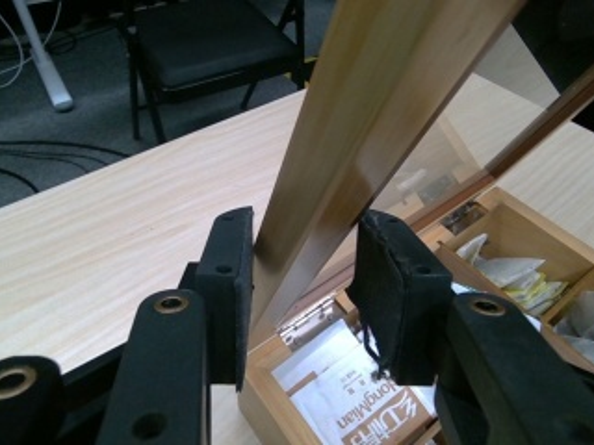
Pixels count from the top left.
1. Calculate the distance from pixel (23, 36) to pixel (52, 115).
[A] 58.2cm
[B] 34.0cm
[A]
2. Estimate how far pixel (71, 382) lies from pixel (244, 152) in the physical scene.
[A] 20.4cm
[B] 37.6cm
[B]
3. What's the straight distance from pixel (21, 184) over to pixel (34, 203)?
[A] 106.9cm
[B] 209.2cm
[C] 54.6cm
[A]
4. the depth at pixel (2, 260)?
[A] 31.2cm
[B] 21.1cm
[A]
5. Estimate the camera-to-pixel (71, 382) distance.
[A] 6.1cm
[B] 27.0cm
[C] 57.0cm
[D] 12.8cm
[A]
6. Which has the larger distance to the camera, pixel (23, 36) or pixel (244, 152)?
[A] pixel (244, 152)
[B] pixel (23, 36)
[B]
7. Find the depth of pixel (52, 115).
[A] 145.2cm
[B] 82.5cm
[A]
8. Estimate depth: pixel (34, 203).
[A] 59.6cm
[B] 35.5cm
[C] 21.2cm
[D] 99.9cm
[B]
